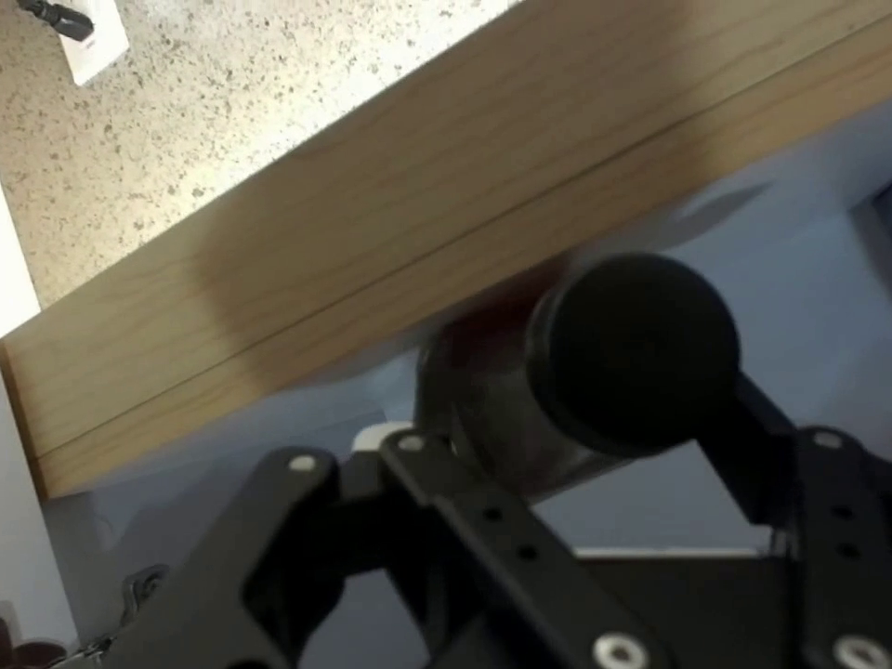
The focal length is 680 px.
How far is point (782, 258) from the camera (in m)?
0.41
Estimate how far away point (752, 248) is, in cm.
38.2
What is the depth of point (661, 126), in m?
0.18
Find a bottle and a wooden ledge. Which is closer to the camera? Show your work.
Bottle: pixel (600, 357), depth ≈ 13.6 cm
Wooden ledge: pixel (359, 287), depth ≈ 21.1 cm
Compare the depths: 13.6 < 21.1
Closer: bottle
